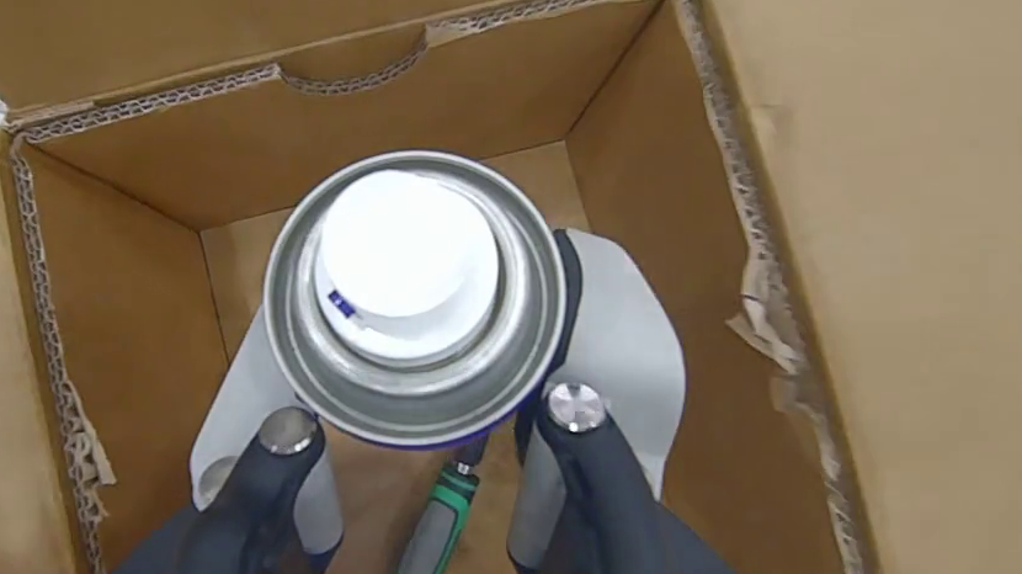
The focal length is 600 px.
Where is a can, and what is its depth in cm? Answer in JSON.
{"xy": [414, 278], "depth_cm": 8.3}
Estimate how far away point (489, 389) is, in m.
0.09
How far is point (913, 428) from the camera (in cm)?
17.6
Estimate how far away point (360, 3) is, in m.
0.18
